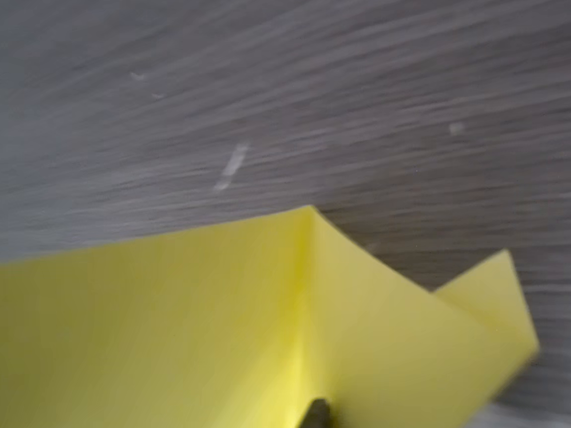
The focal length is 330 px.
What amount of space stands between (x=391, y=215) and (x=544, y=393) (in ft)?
0.209

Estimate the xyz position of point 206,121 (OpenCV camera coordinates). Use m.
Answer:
(-0.026, -0.031, 0.133)

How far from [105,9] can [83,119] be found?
0.046 meters

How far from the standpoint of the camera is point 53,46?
18.0 cm

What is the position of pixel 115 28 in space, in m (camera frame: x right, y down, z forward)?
(-0.063, -0.067, 0.154)

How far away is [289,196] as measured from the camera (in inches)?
4.57

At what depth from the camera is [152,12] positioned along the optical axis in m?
0.140

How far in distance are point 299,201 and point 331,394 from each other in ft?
0.186

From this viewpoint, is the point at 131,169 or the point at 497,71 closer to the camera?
the point at 497,71

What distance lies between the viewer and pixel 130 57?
15.2cm

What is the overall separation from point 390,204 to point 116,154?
4.98 inches

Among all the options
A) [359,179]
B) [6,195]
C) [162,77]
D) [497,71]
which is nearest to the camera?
[497,71]

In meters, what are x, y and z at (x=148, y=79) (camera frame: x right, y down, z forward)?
(-0.050, -0.048, 0.147)

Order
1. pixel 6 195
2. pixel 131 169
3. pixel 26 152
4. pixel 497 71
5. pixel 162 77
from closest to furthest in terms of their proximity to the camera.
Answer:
pixel 497 71 < pixel 162 77 < pixel 131 169 < pixel 26 152 < pixel 6 195

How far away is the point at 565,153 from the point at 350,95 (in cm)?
5.9

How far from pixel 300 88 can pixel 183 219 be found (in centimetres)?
7.3

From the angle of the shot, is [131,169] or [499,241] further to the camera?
[131,169]

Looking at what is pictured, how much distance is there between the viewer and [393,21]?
0.087 metres

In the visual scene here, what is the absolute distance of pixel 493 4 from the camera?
0.072 m

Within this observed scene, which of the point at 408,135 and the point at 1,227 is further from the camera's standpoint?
the point at 1,227

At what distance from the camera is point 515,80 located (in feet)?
0.233

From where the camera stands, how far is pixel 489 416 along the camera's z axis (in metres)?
0.086

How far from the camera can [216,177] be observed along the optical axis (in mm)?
135
